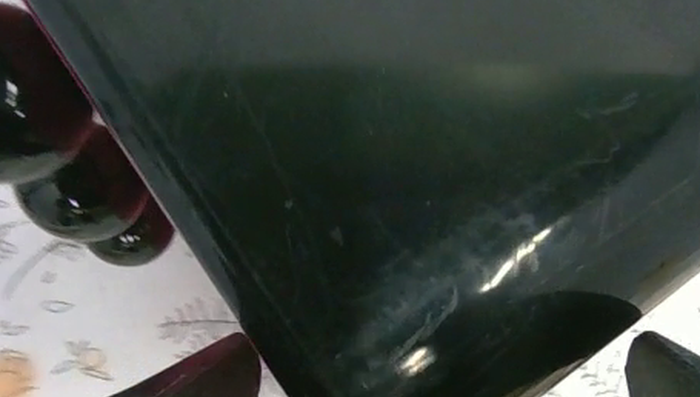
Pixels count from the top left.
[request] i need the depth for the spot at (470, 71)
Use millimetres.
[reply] ~118 mm
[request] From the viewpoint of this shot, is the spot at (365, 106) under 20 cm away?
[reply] yes
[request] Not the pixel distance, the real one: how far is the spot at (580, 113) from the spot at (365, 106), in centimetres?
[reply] ~3.8 cm
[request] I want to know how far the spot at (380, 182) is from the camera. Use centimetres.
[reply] ~11.4 cm
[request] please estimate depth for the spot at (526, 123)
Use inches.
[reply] ~4.6 in
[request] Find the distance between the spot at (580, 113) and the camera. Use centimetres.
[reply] ~11.7 cm
